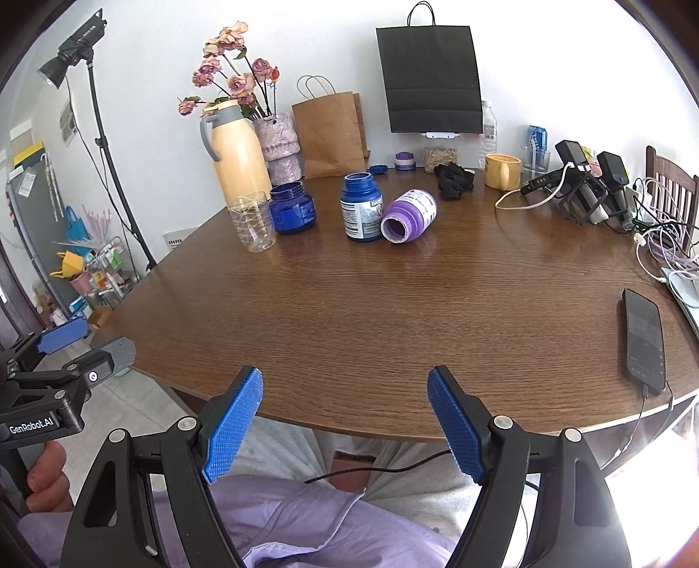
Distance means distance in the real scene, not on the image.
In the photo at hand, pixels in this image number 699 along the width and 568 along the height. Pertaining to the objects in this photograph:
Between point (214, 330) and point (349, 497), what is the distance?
0.808 feet

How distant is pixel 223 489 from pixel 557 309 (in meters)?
0.40

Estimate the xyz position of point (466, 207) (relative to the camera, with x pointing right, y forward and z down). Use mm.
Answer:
(240, 472, -173)

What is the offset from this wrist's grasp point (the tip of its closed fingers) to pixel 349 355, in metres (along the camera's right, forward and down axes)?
(0.003, 0.123, 0.020)

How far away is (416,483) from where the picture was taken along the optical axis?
23.5 cm

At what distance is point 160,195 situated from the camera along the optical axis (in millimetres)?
1066

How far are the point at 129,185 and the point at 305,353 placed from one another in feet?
5.13

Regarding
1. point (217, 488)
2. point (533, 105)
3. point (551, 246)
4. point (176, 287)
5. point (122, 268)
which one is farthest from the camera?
point (122, 268)

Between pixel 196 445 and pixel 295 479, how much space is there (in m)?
0.30

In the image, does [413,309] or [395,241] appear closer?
[413,309]

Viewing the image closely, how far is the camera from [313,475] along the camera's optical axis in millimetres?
296

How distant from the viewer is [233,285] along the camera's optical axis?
383 millimetres

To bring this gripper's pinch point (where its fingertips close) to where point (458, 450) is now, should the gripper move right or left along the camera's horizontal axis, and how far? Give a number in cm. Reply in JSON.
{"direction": "right", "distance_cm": 3.6}

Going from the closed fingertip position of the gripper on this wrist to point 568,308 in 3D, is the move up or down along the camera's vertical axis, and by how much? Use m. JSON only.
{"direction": "up", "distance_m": 0.022}

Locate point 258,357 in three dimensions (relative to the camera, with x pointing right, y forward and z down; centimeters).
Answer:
(-9.0, 26.7, 6.4)

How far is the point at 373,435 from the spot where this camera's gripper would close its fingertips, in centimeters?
9.6

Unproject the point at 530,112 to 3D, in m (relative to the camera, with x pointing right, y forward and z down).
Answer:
(0.556, 0.520, -0.551)

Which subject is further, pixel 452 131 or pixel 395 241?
pixel 452 131

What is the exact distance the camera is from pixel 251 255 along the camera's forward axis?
17.59 inches

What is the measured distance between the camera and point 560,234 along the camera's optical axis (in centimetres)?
35.7

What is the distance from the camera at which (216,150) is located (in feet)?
1.79

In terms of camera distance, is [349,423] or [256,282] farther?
[256,282]

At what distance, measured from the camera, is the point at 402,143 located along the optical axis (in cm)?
72.2

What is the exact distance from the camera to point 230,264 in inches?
17.28

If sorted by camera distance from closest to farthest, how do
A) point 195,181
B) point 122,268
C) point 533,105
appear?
point 533,105
point 195,181
point 122,268

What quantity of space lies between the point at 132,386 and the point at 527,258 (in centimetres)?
180.5

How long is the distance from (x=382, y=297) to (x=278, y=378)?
14.6cm
